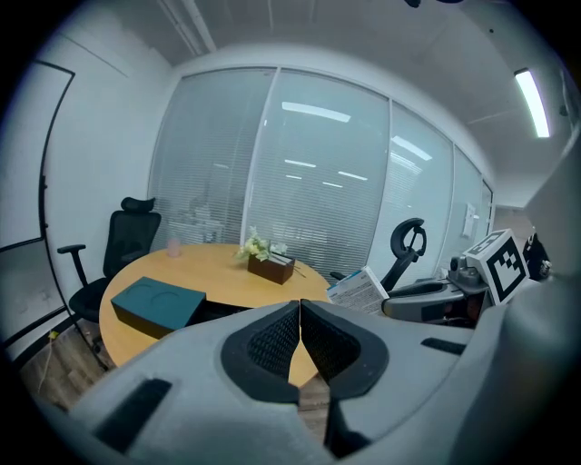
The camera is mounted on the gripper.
[request] Tell me the distance between the camera and the surface at (383,194).
[reply] 40.4 inches.
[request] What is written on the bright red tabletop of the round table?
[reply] The round table's top is not red; it is a yellowish wood color, and no writing can be seen on it.
[request] Is the surface at (232,252) further away from the camera than the point near (363,288)?
[reply] Yes.
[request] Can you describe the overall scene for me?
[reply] This is a wide-angle view of an office-like room with white walls and large glass panels with blinds. A yellowish round table holds a dark green box and a brown box beside some pale flowers, with a black office chair to the left. Dark gripper jaws are in the foreground, and a white cube with a black checkered pattern is on the right.
